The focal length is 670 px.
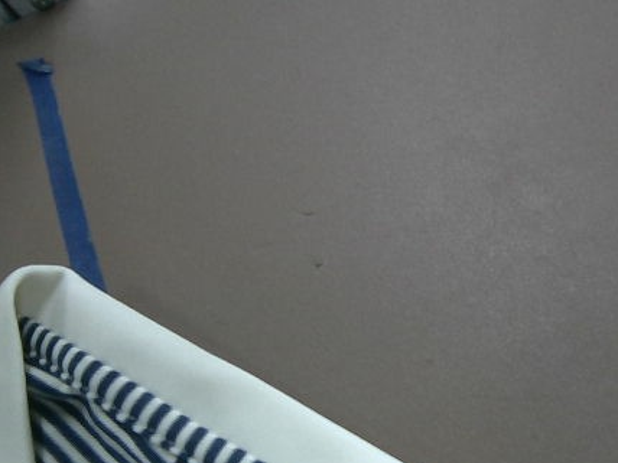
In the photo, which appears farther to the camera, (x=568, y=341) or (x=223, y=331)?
(x=223, y=331)

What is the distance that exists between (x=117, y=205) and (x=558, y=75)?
169mm

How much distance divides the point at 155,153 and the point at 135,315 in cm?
8.1

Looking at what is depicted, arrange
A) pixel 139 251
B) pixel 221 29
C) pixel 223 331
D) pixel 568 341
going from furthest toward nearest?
pixel 221 29
pixel 139 251
pixel 223 331
pixel 568 341

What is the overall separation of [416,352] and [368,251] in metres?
0.04

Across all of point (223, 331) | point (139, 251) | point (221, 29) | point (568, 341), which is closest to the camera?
point (568, 341)

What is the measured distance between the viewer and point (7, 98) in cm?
30.6

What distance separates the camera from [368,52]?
0.27 meters

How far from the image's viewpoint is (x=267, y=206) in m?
0.24

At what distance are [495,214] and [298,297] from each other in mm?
70

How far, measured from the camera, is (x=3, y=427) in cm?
20.1

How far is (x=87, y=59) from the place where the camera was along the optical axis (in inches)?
12.09

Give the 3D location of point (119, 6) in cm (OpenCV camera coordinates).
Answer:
(-8.6, -10.2, 32.1)

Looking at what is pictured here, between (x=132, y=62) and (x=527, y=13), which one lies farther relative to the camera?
(x=132, y=62)

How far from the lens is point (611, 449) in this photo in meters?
0.17

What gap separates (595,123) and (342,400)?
0.13 metres

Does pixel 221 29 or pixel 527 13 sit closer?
pixel 527 13

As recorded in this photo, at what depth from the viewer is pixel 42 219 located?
26.3cm

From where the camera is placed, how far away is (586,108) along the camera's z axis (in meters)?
0.23

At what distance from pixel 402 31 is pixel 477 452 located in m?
0.17

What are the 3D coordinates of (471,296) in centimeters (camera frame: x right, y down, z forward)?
(5.0, 2.0, 20.1)

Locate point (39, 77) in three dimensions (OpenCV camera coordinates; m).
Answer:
(-0.117, -0.067, 0.309)

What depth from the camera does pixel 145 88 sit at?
289mm
